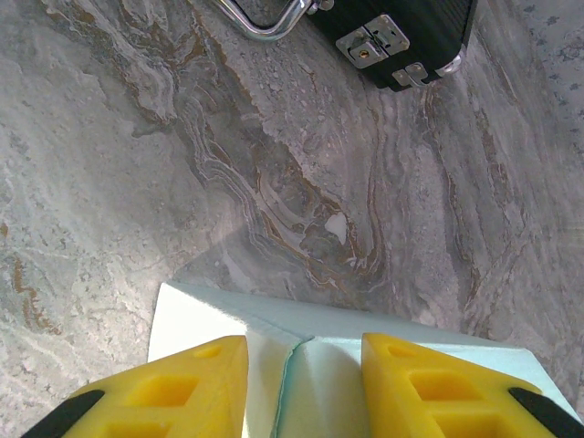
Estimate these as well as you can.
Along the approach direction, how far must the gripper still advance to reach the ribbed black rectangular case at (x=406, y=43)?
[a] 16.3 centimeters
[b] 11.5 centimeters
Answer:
[a]
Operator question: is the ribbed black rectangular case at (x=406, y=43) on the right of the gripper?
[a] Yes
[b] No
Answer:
[a]
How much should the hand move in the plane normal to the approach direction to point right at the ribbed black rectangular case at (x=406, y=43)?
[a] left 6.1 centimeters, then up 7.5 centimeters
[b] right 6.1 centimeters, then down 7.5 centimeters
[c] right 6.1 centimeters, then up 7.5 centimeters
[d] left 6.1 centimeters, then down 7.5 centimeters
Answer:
[c]
